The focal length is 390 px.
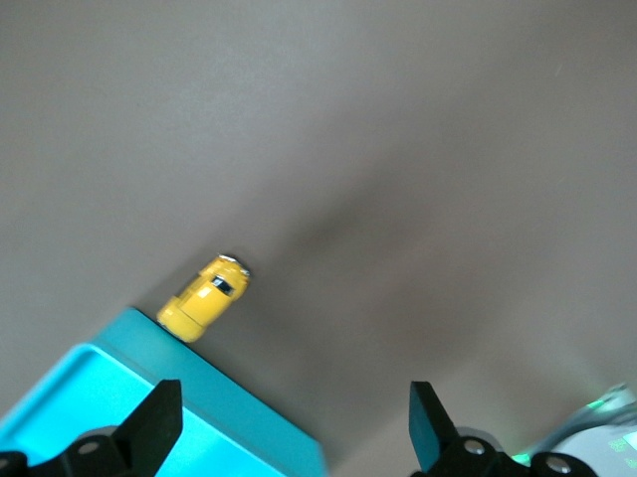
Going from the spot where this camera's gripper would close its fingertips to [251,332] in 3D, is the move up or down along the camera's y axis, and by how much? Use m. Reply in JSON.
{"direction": "down", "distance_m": 0.042}

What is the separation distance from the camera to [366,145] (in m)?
0.406

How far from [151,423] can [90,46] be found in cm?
36.4

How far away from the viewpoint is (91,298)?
41.5 centimetres

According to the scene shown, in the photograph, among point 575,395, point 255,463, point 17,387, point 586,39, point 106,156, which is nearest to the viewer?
point 106,156

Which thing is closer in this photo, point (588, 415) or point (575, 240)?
point (575, 240)

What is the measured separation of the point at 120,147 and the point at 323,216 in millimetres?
215

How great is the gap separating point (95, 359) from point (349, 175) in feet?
1.163

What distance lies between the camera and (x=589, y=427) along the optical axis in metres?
0.560

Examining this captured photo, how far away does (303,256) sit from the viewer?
17.00 inches

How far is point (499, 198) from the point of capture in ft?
1.446

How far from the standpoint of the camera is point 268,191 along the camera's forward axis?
407 mm

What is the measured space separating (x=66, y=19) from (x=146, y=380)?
330 mm

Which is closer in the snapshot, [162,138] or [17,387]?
[162,138]

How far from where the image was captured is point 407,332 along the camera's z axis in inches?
18.69

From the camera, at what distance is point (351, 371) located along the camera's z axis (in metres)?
0.481

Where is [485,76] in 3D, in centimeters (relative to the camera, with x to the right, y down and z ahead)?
(17.1, -17.5, 40.1)

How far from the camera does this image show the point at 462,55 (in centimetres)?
39.2

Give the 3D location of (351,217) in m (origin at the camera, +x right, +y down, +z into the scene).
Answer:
(0.033, -0.028, 0.425)

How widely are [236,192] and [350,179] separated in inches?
4.79

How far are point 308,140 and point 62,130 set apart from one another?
0.775ft

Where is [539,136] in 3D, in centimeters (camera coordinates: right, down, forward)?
(24.3, -11.8, 42.6)

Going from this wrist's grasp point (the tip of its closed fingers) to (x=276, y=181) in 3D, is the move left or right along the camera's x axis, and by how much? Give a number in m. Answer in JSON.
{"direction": "left", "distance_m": 0.037}

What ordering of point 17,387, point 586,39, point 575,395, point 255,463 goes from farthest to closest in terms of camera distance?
point 575,395, point 255,463, point 17,387, point 586,39

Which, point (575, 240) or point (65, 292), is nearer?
point (65, 292)

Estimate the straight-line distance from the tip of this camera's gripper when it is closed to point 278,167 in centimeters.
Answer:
27.7

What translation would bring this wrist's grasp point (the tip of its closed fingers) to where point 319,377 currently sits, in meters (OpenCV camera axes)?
(0.008, 0.104, 0.313)
